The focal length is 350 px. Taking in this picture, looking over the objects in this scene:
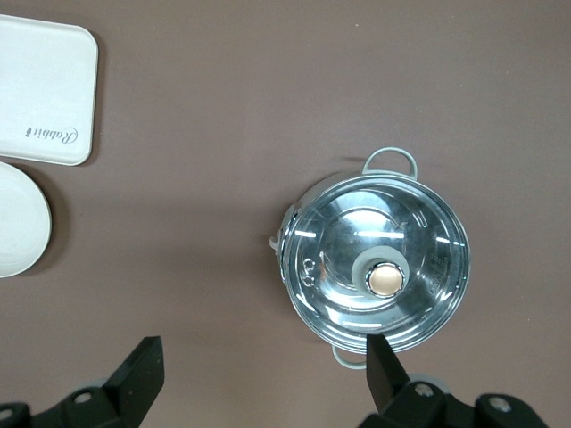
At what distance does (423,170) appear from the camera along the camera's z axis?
1.836 feet

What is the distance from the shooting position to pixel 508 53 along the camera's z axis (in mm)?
532

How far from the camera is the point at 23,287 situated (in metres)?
0.609

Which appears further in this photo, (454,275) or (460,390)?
(460,390)

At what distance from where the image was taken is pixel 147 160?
572mm

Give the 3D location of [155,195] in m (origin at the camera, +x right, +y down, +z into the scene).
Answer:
(-0.222, -0.033, 0.579)

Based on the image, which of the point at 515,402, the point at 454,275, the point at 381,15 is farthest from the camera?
the point at 381,15

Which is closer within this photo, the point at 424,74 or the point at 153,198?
the point at 424,74

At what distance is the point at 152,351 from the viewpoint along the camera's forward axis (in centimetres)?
13.7

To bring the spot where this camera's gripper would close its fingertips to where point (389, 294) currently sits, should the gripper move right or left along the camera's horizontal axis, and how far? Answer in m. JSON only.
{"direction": "right", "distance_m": 0.129}

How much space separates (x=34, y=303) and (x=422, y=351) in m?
0.693

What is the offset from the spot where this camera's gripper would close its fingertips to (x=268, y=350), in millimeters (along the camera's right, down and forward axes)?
(-24, 180, 444)

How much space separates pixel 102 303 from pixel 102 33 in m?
0.454

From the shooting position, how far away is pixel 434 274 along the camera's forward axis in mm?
490

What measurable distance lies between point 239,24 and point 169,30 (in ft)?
0.367

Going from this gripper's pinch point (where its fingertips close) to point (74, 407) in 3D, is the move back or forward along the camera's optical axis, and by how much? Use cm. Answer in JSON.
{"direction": "back", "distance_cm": 6.5}

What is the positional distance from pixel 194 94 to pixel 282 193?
214 millimetres

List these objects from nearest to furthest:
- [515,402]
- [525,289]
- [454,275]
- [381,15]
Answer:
1. [515,402]
2. [454,275]
3. [381,15]
4. [525,289]

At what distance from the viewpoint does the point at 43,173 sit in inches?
22.87

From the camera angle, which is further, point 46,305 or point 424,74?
point 46,305

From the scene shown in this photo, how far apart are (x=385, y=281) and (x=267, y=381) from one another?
34.2 centimetres

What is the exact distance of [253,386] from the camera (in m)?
0.617

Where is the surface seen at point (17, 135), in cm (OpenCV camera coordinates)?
(-45.1, -13.3, 57.1)

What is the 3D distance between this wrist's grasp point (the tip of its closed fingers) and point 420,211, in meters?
0.363

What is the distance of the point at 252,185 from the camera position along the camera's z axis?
1.876 feet

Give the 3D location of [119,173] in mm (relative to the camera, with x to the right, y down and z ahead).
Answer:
(-281, -71, 577)

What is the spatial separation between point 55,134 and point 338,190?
0.479 m
